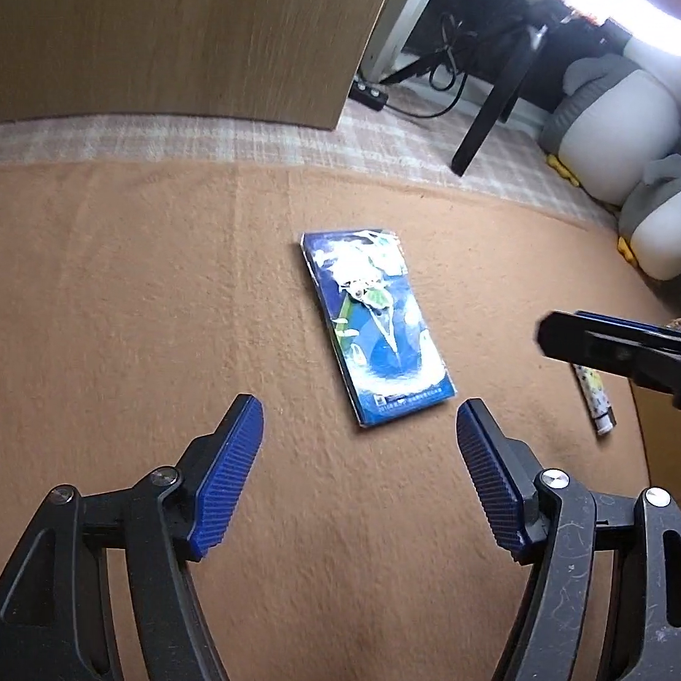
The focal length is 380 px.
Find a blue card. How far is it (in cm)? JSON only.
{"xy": [373, 325], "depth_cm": 19.8}
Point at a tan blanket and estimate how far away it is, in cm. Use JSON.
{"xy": [81, 312], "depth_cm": 14.7}
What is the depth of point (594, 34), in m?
0.320
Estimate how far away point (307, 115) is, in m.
0.262
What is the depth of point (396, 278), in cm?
21.8
